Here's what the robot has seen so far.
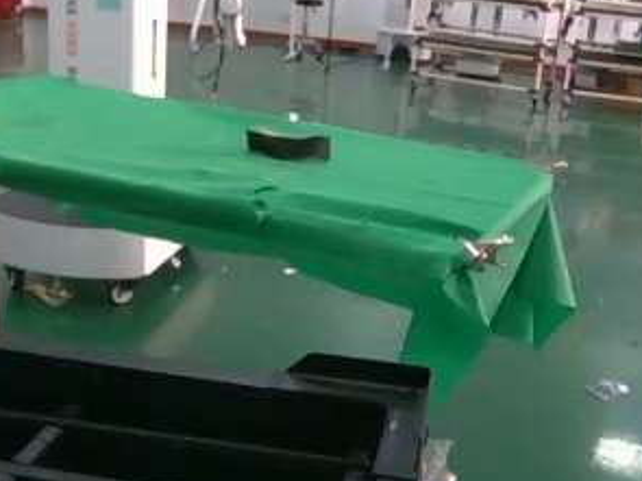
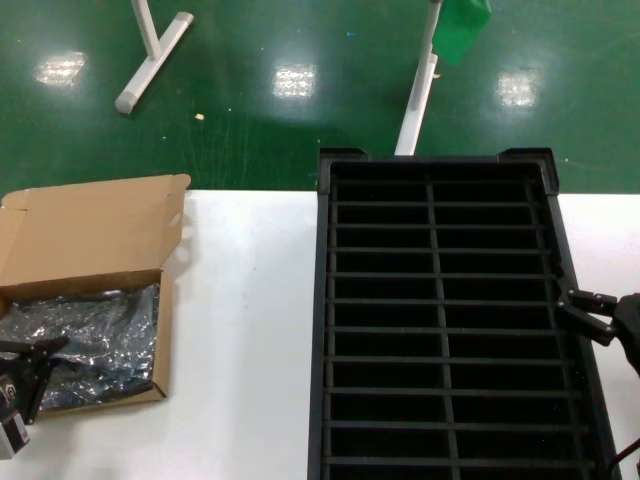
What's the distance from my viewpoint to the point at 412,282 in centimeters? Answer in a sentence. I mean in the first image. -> The point at 412,282 sits about 71.0 cm away.
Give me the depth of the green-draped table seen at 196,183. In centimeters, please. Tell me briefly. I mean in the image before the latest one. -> 86.1 cm.
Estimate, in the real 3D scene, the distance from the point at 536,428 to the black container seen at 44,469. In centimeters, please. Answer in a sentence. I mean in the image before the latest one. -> My estimate is 182.3 cm.
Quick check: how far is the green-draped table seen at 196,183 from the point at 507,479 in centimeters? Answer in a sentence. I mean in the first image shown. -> My estimate is 128.3 cm.
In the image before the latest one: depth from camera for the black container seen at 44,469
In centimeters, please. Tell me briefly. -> Maybe 40.9 cm.
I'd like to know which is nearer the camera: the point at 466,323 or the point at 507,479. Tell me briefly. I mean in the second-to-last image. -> The point at 466,323.
